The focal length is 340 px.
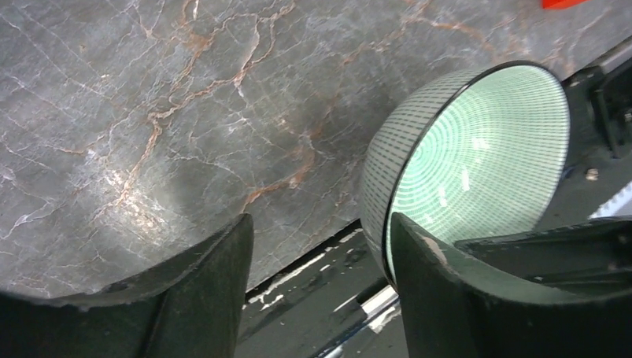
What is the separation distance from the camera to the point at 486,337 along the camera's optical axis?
61mm

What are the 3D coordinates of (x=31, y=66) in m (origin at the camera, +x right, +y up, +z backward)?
(-0.133, 0.053, -0.161)

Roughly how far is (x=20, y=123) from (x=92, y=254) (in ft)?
0.232

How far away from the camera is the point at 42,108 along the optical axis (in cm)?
16.4

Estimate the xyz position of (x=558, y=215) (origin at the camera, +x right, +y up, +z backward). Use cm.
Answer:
(20.1, -3.0, -27.4)

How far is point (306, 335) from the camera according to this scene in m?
0.216

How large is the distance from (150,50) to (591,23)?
332 millimetres

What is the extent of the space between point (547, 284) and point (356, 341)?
0.122m

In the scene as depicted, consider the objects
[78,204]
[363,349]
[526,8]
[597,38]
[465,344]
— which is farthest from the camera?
[597,38]

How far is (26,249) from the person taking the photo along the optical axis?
0.548 feet

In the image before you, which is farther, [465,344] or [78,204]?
[78,204]

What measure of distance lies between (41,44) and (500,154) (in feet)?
0.756

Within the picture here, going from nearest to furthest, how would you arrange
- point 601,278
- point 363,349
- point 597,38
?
point 601,278 < point 363,349 < point 597,38

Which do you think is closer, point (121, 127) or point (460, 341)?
point (460, 341)

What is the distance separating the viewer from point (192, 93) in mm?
184

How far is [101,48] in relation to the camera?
6.65 inches

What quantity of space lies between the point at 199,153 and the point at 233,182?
2.4 cm

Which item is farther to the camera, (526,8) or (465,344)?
(526,8)

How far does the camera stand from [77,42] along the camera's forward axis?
6.53 inches

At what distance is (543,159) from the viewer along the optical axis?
0.162m

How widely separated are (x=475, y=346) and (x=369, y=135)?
16.4 cm

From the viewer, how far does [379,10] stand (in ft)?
0.698

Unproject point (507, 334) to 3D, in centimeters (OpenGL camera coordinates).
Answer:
(3.1, -2.5, -5.4)
